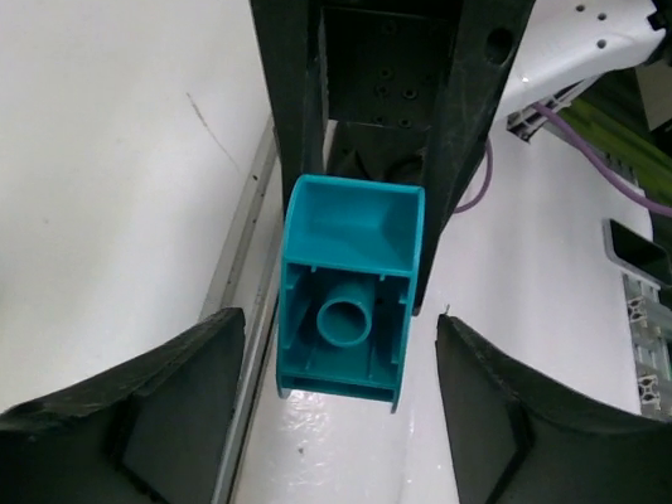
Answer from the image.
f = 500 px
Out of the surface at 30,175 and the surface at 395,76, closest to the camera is the surface at 395,76.
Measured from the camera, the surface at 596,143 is 106.3 inches away.
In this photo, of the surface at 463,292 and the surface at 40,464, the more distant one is the surface at 463,292.
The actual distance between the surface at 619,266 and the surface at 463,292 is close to 13.1 inches.
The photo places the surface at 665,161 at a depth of 118.9 inches.
